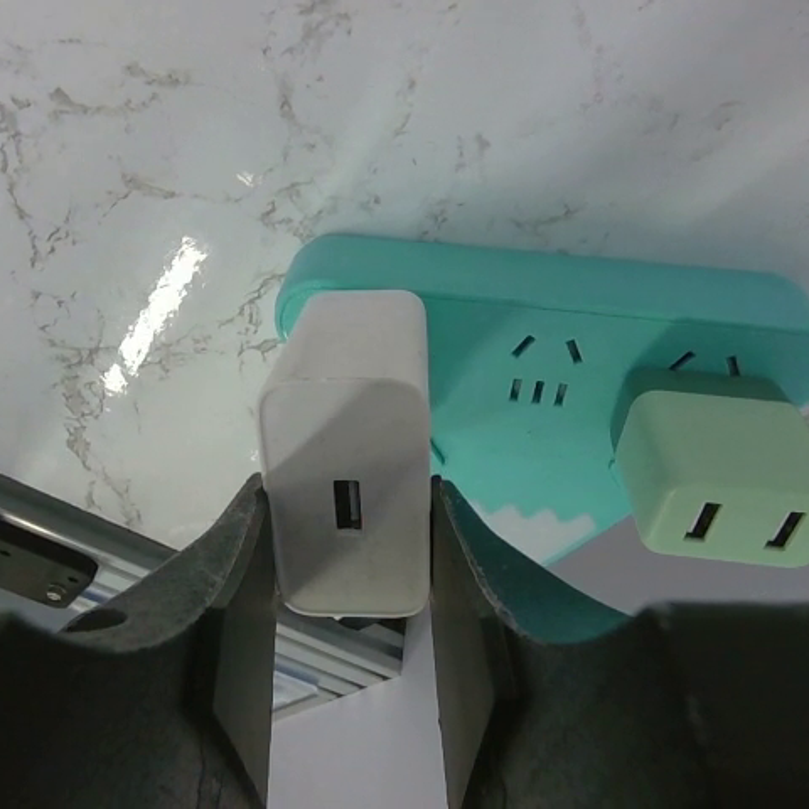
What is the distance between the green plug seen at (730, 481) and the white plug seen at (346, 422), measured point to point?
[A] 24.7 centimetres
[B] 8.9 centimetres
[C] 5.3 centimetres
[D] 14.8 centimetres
B
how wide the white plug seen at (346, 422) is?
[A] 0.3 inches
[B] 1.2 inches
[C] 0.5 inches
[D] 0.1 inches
B
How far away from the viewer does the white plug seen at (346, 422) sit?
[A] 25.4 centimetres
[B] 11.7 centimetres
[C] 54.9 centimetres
B
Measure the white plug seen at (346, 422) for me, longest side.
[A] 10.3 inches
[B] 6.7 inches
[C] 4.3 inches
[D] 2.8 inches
D
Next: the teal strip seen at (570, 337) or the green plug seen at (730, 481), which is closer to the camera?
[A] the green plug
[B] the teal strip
A
